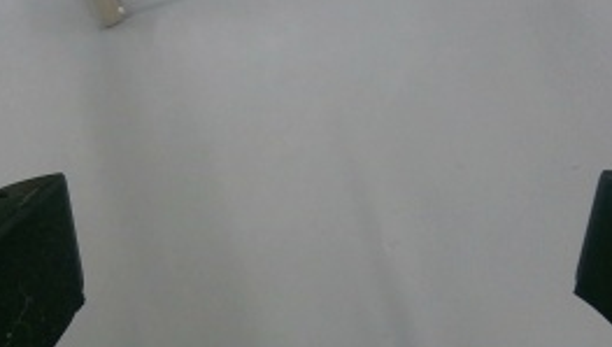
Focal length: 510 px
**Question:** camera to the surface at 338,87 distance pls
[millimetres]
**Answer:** 217 mm

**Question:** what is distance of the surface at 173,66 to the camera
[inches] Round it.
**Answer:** 9 in

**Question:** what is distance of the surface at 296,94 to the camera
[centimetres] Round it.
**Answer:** 22 cm

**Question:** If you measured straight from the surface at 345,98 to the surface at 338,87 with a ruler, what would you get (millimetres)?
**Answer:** 6 mm

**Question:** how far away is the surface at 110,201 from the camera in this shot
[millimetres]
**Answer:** 207 mm

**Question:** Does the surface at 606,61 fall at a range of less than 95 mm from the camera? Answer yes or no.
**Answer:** No

